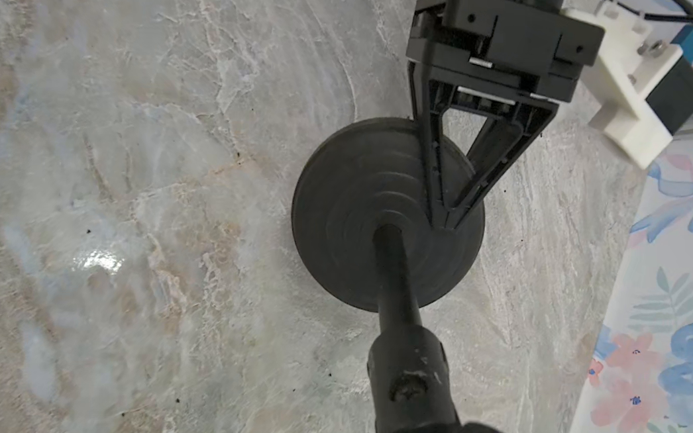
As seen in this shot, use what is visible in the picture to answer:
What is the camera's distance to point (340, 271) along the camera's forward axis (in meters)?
0.26

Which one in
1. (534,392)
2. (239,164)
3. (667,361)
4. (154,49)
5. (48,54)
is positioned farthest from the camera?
(667,361)

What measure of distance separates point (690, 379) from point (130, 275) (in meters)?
0.66

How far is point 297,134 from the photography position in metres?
0.32

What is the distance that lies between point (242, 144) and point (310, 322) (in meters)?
0.12

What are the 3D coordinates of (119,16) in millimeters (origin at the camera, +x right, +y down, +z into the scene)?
(-112, -92, 256)

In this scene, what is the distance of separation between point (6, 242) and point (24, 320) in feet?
0.12

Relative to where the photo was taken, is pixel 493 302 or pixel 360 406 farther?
pixel 493 302

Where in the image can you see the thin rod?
[402, 284]

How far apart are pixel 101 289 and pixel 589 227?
1.842 ft

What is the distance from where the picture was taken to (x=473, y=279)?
424 millimetres

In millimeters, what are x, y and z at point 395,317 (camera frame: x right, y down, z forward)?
(21, 39, 178)

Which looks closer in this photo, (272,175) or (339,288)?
(339,288)

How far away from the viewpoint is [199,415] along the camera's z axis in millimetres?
274

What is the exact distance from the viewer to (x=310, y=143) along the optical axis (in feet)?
1.05

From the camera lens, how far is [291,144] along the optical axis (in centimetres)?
31.2

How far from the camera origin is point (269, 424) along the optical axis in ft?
0.98

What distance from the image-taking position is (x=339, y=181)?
241mm
